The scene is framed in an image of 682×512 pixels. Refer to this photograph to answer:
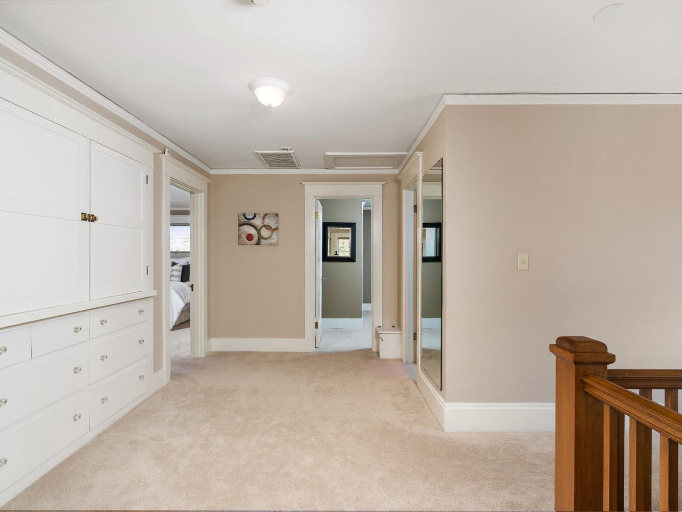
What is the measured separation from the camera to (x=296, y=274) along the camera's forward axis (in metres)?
4.74

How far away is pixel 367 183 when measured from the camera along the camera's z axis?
468cm

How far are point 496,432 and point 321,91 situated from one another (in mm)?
2663

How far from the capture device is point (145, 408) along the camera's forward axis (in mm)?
2947

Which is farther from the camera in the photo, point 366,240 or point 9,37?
point 366,240

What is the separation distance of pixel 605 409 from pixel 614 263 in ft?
6.21

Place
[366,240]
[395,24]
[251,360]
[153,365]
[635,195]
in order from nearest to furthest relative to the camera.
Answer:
[395,24], [635,195], [153,365], [251,360], [366,240]

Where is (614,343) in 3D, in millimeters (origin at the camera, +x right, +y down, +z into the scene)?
(1929, 616, 2578)

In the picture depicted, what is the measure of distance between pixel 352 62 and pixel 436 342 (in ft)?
6.77

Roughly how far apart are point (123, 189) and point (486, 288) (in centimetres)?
282

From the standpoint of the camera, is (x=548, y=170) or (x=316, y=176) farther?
(x=316, y=176)

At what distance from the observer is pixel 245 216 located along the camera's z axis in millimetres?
4734

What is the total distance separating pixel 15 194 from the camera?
6.21ft

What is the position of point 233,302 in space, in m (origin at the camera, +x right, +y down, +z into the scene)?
(-1.40, 0.61, 4.75)

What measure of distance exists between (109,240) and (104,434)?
1.34m

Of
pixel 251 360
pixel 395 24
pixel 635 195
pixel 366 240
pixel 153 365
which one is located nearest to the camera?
pixel 395 24

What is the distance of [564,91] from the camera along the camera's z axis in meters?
2.48

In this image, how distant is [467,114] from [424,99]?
0.32 metres

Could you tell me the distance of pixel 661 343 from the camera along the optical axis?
2566 mm

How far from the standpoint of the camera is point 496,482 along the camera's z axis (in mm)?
1983

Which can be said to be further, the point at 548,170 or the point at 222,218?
the point at 222,218

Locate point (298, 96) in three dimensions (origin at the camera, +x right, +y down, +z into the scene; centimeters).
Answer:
(-30, -112, 257)

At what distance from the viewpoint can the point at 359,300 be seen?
267 inches
